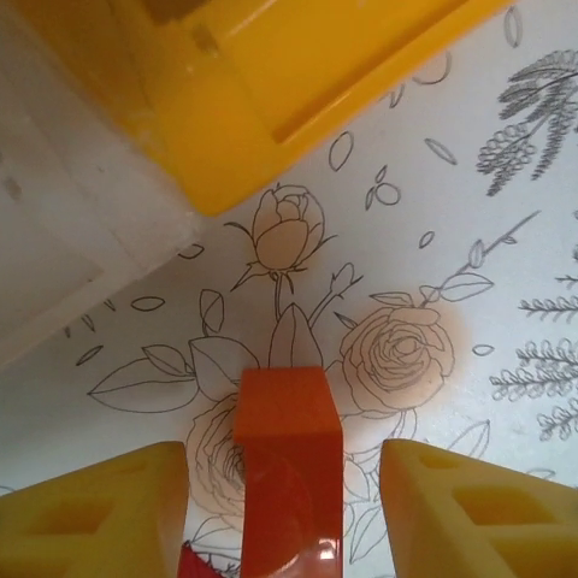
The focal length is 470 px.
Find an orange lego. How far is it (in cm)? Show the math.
Location: (287, 416)
Edges: (243, 472), (342, 472)
Apparent size = 342 − 243 = 99 px
Real size ≈ 1.7 cm
Distance from the camera = focal length × real size / apparent size = 470 × 1.7 / 99 = 8.1 cm
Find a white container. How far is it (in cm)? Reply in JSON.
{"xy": [9, 253], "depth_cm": 6.2}
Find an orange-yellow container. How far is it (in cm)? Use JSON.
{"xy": [249, 108], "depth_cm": 5.8}
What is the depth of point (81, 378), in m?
0.110
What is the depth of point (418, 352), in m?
0.110
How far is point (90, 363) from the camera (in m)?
0.110
